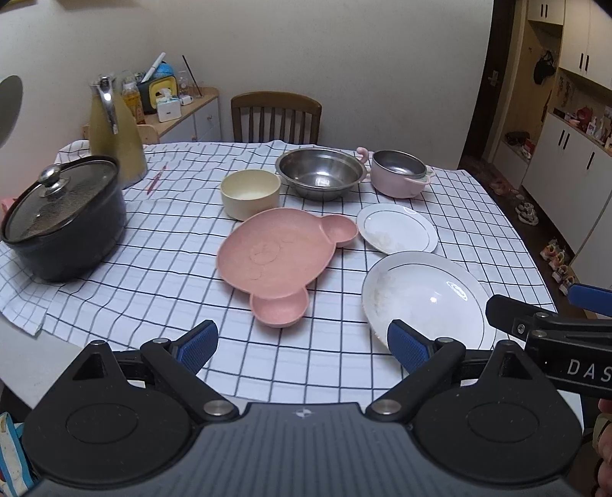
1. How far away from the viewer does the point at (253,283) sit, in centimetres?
38.9 cm
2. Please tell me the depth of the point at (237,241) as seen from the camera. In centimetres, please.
42.8 cm
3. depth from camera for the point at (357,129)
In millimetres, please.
1274 mm
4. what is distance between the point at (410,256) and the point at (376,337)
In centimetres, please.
14.1 cm
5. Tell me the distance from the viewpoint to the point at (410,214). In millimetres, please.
523 mm
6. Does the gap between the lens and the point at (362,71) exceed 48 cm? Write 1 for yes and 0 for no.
1
